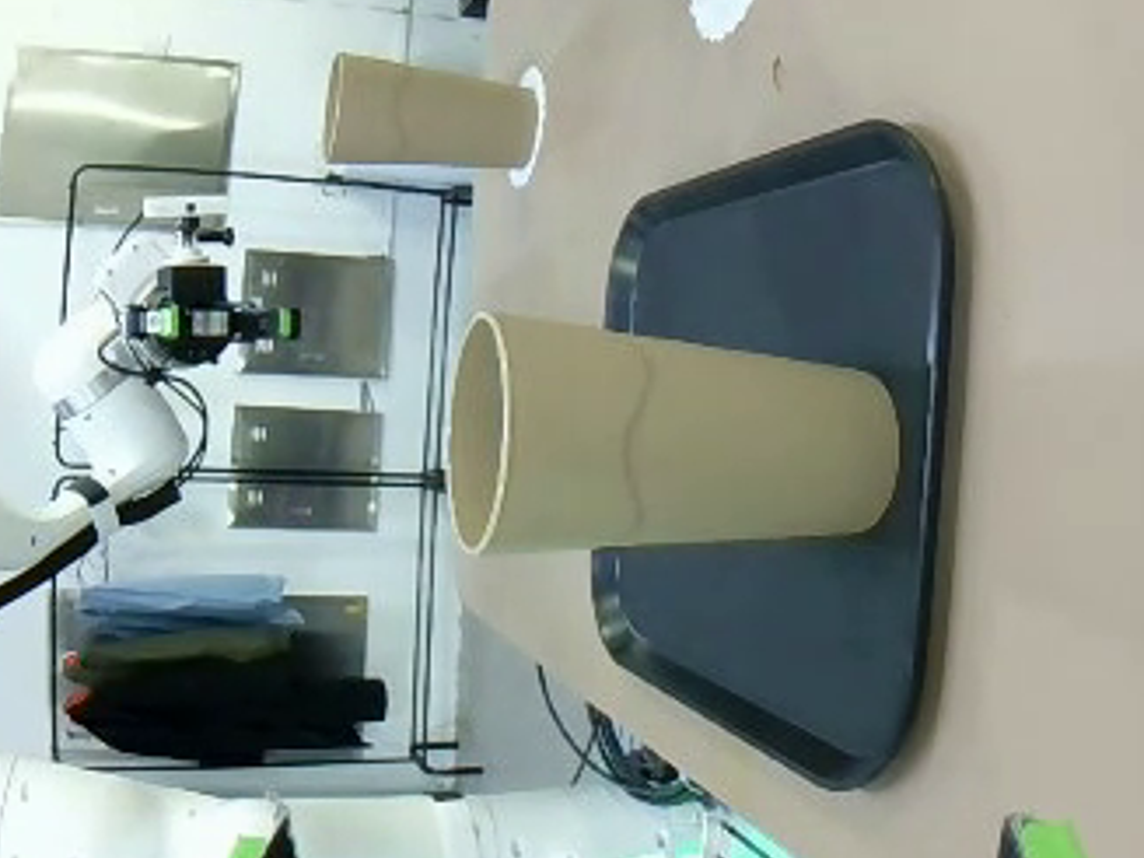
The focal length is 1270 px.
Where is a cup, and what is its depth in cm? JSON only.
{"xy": [592, 436], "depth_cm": 42.2}
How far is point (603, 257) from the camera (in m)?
0.80
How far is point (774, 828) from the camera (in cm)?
56.3
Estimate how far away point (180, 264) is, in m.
1.03
